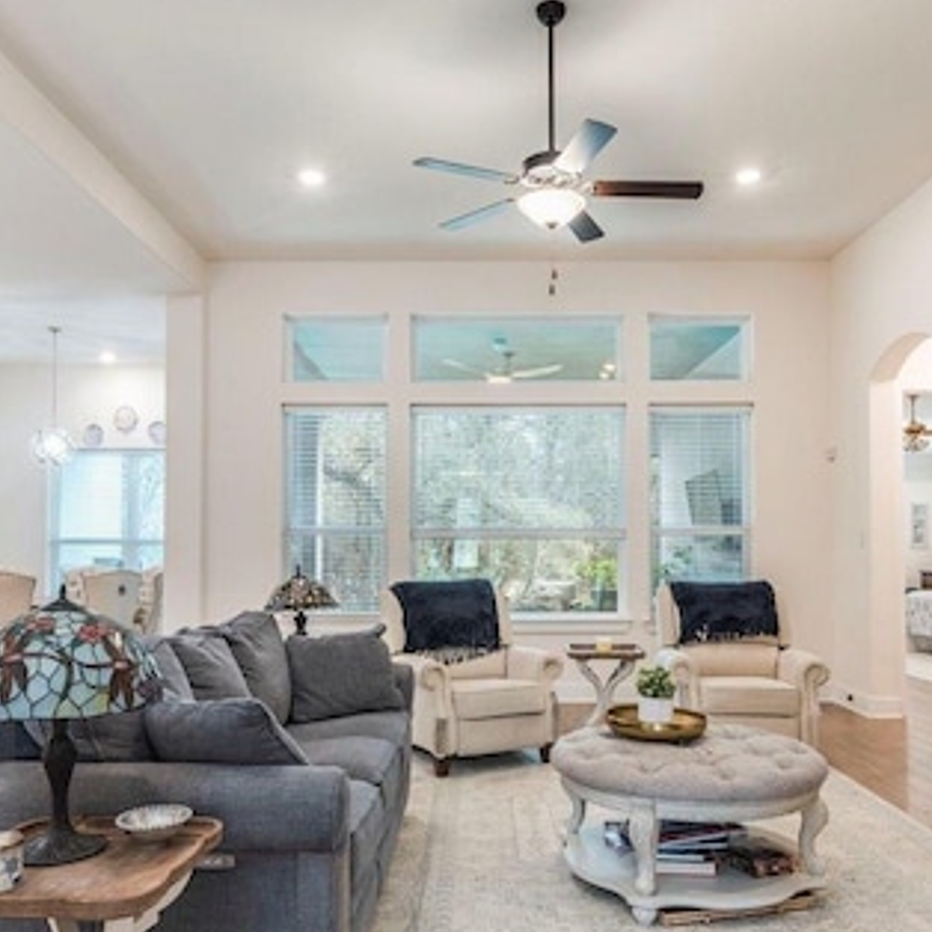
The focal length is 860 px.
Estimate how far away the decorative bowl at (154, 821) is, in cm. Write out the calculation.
Opposite edges: (114, 819), (191, 819)
Actual size ≈ 16.8 cm
Size in the image = 191 - 114 = 77 px
Depth = focal length · actual size / size in the image = 860 · 16.8 / 77 = 187.6 cm
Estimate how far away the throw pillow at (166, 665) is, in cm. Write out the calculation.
Opposite edges: (159, 636), (182, 701)
Actual size ≈ 21.5 cm
Size in the image = √((182 - 159)² + (701 - 636)²) = 69 px
Depth = focal length · actual size / size in the image = 860 · 21.5 / 69 = 268.0 cm
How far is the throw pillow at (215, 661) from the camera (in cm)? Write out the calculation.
Opposite edges: (171, 636), (251, 696)
Actual size ≈ 33.2 cm
Size in the image = √((251 - 171)² + (696 - 636)²) = 100 px
Depth = focal length · actual size / size in the image = 860 · 33.2 / 100 = 285.5 cm
